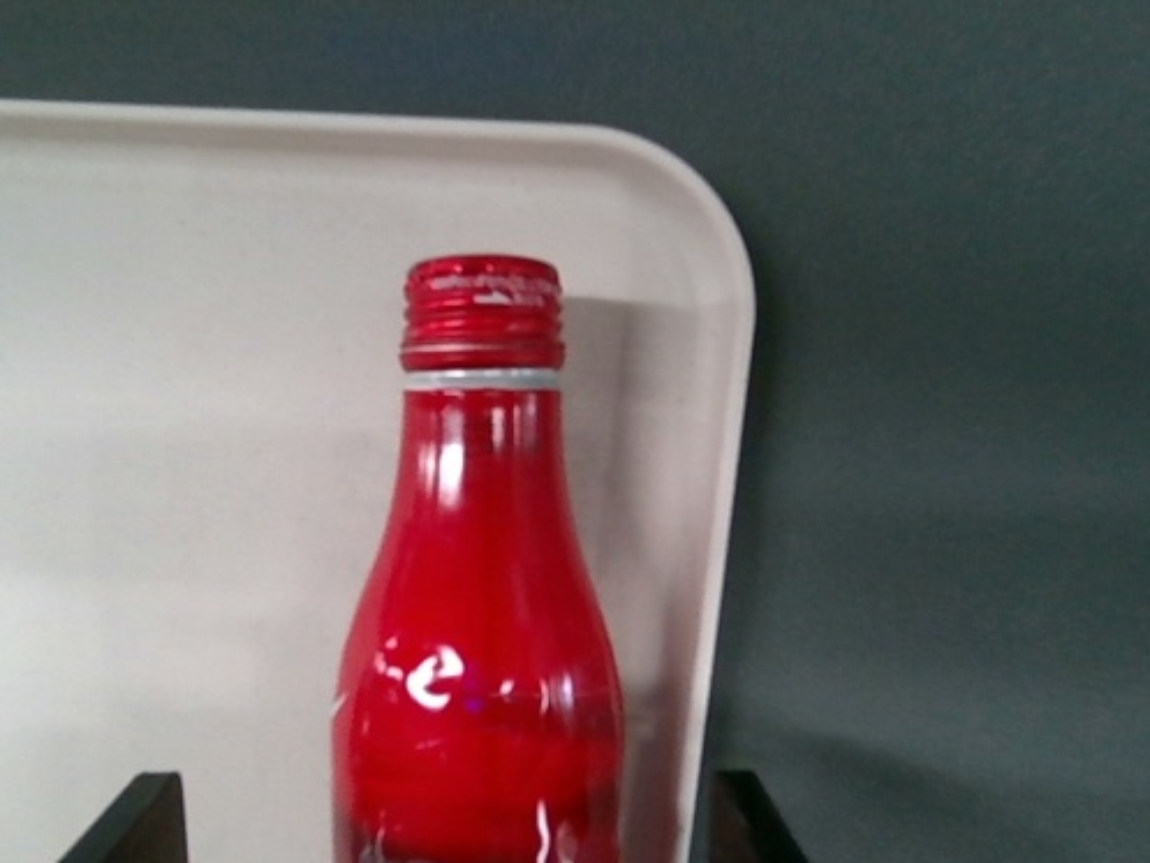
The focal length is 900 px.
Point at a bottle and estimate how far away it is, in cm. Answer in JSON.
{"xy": [475, 757], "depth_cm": 14.6}
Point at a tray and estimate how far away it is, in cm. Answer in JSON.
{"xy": [75, 378], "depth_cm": 21.1}
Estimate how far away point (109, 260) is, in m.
0.207
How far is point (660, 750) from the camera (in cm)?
19.6
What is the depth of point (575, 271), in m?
0.193
